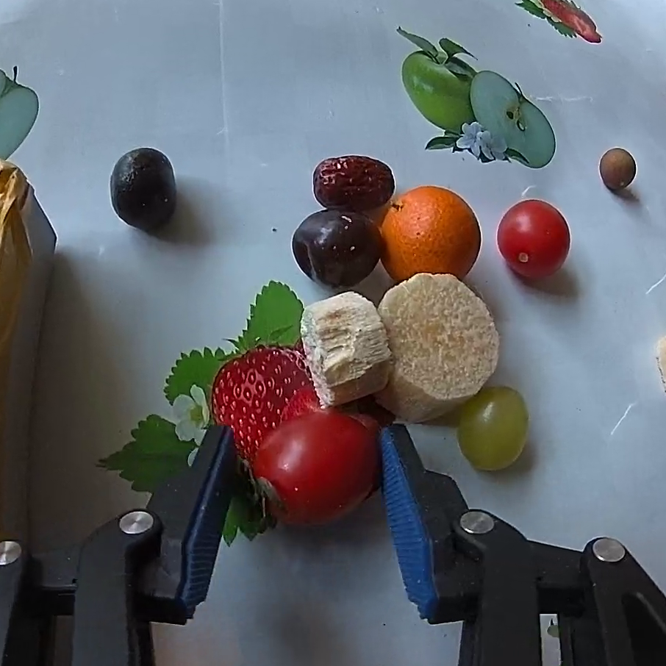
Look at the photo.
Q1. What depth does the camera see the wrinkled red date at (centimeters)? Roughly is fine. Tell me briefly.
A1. Roughly 15 centimeters.

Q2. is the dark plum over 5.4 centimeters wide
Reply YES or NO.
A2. NO

